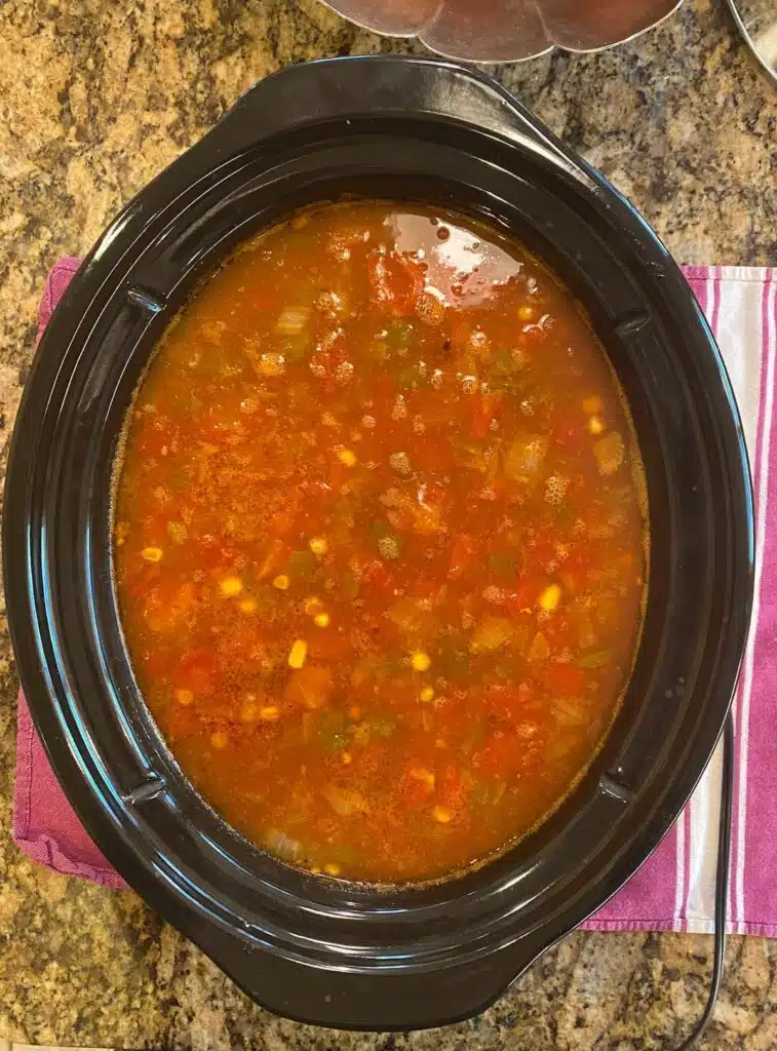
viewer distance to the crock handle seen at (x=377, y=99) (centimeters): 39.4
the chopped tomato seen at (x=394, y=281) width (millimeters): 21
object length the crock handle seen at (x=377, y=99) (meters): 0.115
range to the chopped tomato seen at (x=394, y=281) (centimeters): 42.8
